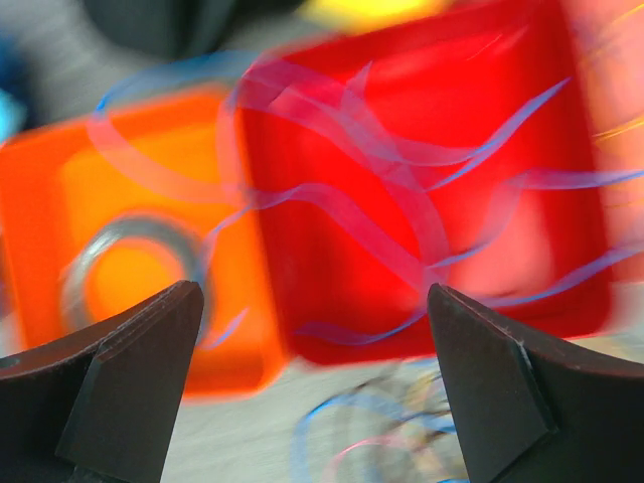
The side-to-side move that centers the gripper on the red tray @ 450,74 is 90 millimeters to the right.
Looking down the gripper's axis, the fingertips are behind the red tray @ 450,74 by 171 millimeters.
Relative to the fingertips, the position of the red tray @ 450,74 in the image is higher.
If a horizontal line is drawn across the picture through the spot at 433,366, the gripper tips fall above it.
